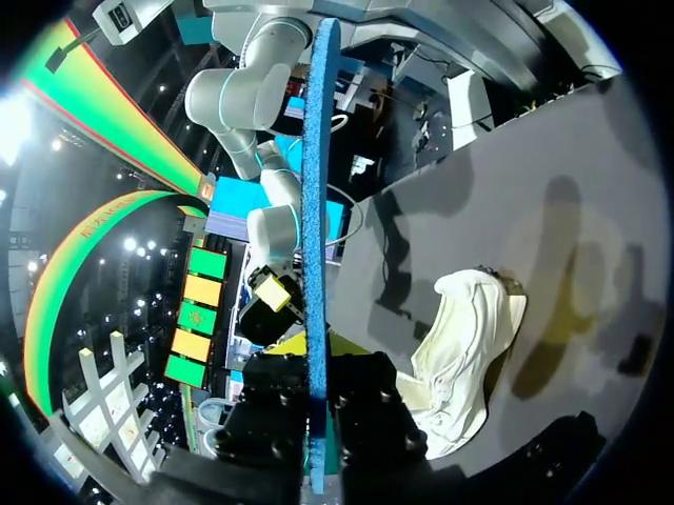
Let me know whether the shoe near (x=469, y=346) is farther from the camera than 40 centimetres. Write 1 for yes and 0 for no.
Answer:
0
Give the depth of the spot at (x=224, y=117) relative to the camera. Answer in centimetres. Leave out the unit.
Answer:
31.5
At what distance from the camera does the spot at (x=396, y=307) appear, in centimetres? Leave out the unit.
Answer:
50.6
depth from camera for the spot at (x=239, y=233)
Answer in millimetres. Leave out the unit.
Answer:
2176
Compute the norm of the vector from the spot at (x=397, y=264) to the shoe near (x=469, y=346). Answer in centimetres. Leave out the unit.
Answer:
37.6
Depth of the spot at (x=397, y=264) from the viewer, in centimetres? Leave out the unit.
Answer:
55.0
